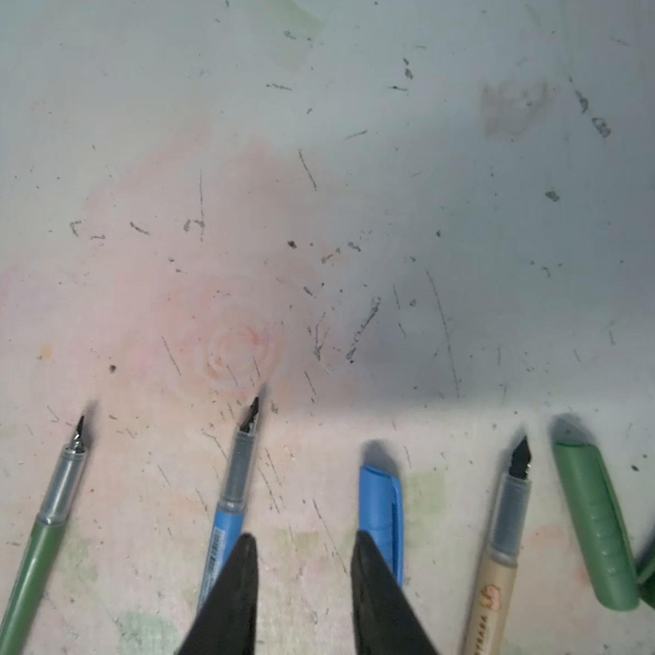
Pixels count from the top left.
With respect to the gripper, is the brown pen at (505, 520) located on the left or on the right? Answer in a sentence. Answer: To center on the brown pen at (505, 520), the arm must translate right.
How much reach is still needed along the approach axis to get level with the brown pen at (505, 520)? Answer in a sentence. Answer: The remaining forward travel before the fingers are even with the brown pen at (505, 520) is 3.6 cm.
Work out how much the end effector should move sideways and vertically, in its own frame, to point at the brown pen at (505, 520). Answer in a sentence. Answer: Aligning the claw with the brown pen at (505, 520) in the gripper frame takes 7.9 cm right and 3.4 cm down.
